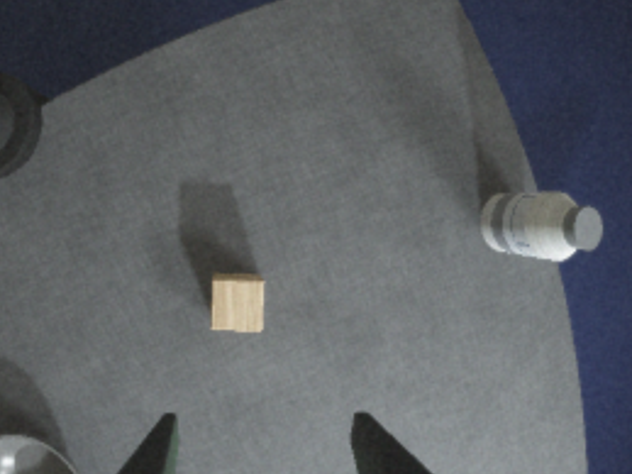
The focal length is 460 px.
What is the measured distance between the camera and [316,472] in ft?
1.25

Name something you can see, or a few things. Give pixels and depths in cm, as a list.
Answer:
- cube [237, 301]: 32.1 cm
- bottle [540, 226]: 31.6 cm

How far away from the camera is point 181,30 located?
1007 millimetres

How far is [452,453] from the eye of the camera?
40.7cm

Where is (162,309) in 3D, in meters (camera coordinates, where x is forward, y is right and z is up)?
(0.346, -0.121, -0.057)

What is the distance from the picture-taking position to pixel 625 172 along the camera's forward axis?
4.235ft

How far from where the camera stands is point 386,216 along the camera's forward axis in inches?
14.91

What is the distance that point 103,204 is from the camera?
33.3 cm

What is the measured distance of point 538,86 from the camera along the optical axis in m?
1.20

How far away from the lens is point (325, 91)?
364 millimetres
